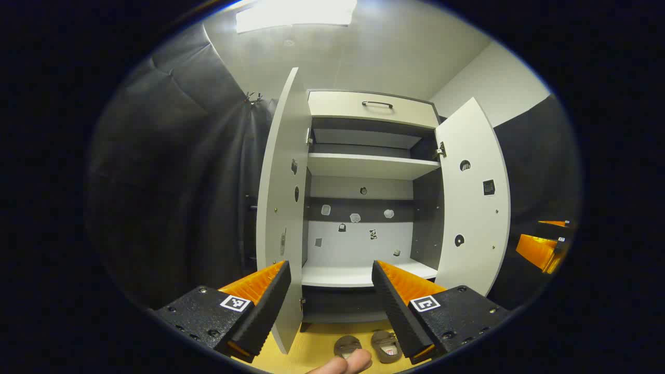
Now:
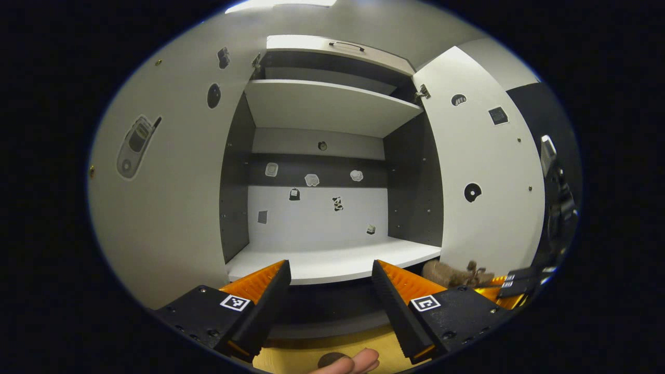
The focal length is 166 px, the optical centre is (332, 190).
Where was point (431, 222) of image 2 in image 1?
[435, 254]
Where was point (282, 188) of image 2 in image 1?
[333, 223]
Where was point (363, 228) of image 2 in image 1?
[391, 251]
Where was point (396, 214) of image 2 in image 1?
[417, 243]
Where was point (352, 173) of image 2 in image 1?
[385, 212]
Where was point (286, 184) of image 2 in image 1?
[336, 220]
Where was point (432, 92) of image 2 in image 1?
[448, 152]
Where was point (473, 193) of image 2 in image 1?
[459, 241]
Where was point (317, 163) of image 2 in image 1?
[359, 205]
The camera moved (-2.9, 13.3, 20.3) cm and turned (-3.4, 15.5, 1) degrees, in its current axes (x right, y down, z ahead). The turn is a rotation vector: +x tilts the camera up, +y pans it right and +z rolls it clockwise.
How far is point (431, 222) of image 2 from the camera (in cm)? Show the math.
Same point in image 1: (435, 254)
Lens distortion: too large to triangulate
Depth by eye ~ 38.6 cm
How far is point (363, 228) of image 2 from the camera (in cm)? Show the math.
Same point in image 1: (391, 251)
Lens distortion: too large to triangulate
Depth by eye ~ 57.3 cm
